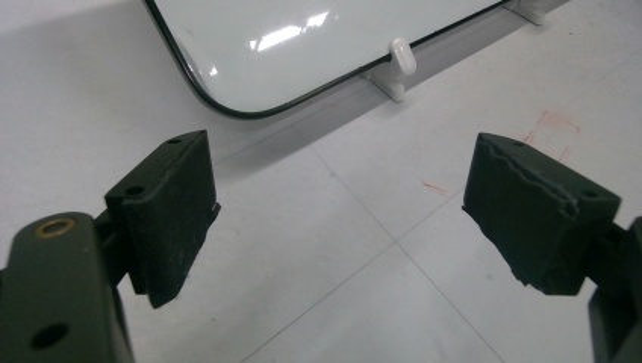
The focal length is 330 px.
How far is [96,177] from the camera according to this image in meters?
0.17

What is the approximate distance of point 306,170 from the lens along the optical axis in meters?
0.18

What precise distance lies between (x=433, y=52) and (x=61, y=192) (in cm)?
25.6

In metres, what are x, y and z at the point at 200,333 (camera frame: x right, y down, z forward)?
(-0.050, 0.064, 0.137)

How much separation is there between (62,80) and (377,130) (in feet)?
0.66

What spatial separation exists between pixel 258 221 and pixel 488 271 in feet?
0.38

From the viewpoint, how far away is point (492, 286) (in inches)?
6.19

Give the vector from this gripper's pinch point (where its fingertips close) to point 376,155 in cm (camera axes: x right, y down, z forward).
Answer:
(2.8, -1.1, 8.6)

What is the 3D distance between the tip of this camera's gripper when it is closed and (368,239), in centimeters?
6.9

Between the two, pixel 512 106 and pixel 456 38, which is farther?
pixel 456 38

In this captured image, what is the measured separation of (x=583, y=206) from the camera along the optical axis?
6.8 centimetres

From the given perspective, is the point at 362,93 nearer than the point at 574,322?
No

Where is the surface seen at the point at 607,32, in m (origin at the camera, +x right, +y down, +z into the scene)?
(0.249, -0.130, 0.283)

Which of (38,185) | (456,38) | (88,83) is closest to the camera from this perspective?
(38,185)

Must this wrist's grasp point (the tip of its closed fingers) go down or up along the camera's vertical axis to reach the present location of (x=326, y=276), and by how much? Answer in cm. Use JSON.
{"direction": "down", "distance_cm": 4.9}

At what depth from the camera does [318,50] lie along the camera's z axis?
174 millimetres

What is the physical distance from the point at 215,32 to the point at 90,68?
4.77 inches

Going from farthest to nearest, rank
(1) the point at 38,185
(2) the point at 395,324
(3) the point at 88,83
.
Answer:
(3) the point at 88,83, (1) the point at 38,185, (2) the point at 395,324

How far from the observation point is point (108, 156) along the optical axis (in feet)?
0.59

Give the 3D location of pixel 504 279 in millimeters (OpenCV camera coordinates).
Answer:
(90, 48, 159)

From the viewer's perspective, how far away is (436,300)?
152mm

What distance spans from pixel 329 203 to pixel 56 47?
0.710ft

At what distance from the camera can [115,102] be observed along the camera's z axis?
0.20 meters

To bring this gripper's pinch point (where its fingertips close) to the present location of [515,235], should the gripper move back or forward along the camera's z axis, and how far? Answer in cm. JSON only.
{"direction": "back", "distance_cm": 2.6}

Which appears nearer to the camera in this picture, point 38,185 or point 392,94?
point 38,185

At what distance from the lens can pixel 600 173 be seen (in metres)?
0.20
